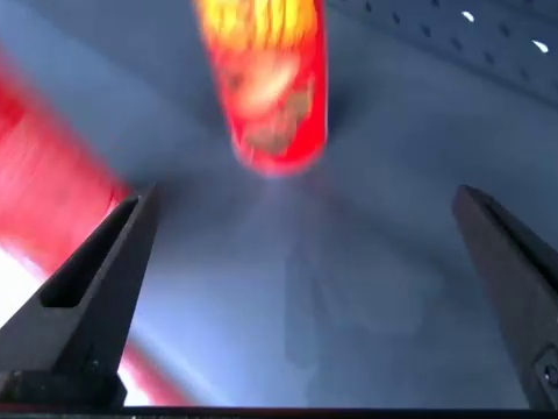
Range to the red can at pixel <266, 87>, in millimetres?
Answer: 189 millimetres.
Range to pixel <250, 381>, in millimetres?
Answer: 199 millimetres.
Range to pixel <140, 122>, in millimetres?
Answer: 283 millimetres.
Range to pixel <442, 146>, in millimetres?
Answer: 263 millimetres.
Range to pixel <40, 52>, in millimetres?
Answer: 324 millimetres.
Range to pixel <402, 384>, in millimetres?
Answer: 196 millimetres.
